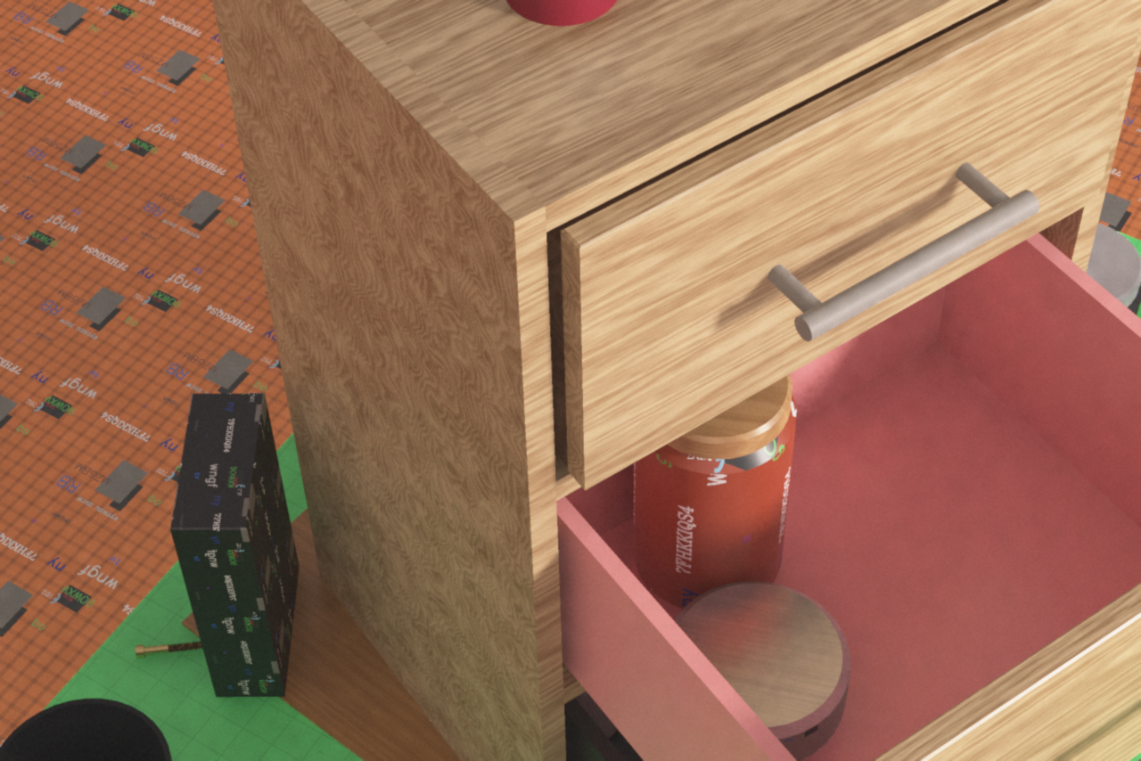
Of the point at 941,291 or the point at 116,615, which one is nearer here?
the point at 941,291

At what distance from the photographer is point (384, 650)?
1.20m

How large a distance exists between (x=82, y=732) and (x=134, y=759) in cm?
3.1

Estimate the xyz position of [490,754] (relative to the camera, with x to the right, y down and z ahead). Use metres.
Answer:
(-0.042, 0.195, 1.111)

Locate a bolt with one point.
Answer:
[165, 649]

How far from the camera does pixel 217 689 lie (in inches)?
47.00

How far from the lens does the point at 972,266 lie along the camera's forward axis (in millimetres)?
943

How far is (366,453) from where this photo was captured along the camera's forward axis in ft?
3.43

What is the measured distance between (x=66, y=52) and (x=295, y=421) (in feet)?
5.45

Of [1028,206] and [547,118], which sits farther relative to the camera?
[1028,206]

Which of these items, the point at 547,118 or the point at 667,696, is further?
the point at 667,696

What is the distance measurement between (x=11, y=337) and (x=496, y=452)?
159.5 centimetres

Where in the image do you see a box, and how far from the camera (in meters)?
(236, 544), 1.087 meters

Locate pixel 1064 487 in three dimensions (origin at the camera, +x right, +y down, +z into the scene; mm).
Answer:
(247, 54, 1065)

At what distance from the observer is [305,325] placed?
1034mm

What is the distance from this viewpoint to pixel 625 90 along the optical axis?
31.15 inches

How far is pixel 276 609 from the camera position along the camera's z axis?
3.844 feet

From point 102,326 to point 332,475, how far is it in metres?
1.31

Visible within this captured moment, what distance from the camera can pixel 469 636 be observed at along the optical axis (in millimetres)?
1042
